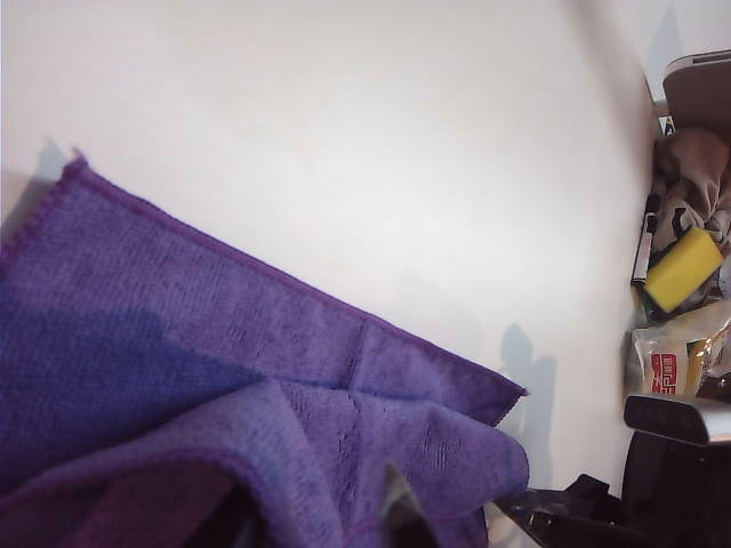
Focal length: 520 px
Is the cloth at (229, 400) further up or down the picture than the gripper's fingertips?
In the picture, the cloth at (229, 400) appears further up.
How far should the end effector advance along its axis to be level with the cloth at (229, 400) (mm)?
The approach-axis offset between the TCP and the cloth at (229, 400) is 59 millimeters.
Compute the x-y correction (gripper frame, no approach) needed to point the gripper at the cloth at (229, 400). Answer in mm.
In the gripper's frame, pointing the fingers straight at the cloth at (229, 400) calls for a shift of 38 millimeters to the left and 35 millimeters down.
